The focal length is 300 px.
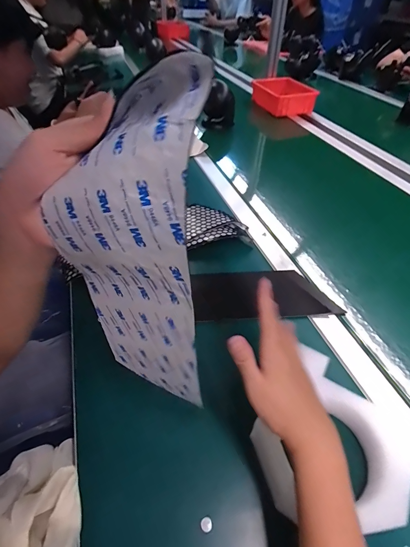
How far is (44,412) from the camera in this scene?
532 millimetres

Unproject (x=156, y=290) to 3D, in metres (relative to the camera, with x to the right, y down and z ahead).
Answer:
(-0.033, 0.011, 0.202)

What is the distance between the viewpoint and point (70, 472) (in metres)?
0.277

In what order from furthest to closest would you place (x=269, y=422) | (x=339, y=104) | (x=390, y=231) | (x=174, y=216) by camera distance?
1. (x=339, y=104)
2. (x=390, y=231)
3. (x=269, y=422)
4. (x=174, y=216)

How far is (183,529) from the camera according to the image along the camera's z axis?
0.997 feet

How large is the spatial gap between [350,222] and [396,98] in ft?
1.887

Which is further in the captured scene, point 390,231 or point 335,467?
point 390,231

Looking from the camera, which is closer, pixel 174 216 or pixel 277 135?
pixel 174 216

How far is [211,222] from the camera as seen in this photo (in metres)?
0.586

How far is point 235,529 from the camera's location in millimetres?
298

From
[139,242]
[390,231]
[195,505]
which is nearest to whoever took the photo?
[139,242]

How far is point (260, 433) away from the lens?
32.2 centimetres

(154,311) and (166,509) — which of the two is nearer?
(154,311)

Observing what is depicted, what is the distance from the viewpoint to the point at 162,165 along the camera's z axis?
139 mm

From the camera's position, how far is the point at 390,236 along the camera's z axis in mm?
1321

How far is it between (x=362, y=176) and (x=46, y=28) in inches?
47.70

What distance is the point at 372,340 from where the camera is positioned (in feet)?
1.439

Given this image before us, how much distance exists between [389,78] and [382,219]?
24.89 inches

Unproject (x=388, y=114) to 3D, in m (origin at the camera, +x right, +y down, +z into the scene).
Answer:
(0.834, -0.721, 1.349)

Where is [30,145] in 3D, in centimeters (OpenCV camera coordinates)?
(-10.2, -7.5, 17.4)

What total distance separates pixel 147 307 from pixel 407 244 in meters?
1.406

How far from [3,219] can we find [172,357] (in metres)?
0.163

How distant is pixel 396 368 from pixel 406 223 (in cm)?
109.1
